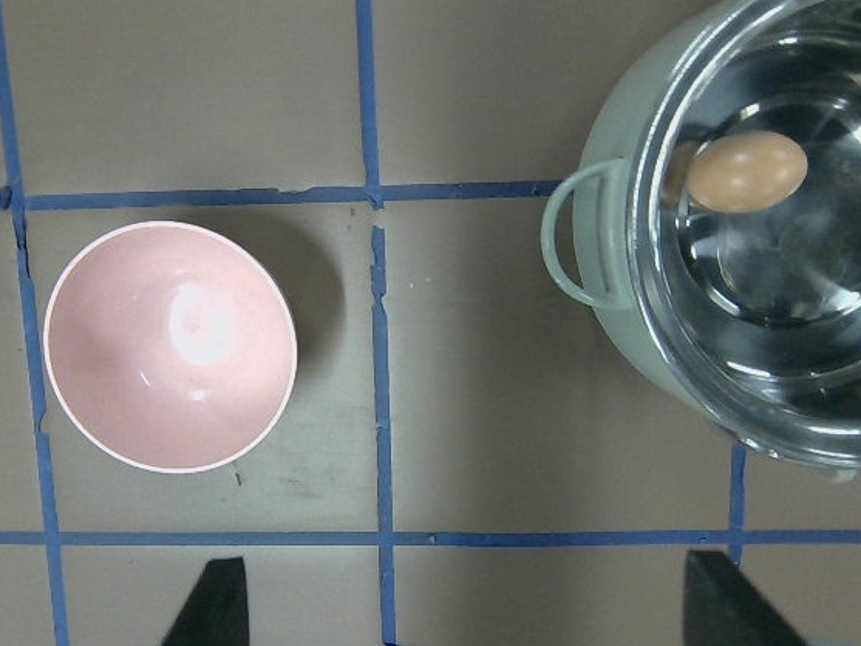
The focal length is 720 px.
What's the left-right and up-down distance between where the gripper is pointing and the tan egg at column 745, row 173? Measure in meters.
Right 0.16 m, up 0.11 m
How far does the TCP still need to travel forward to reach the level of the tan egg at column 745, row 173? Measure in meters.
0.23 m
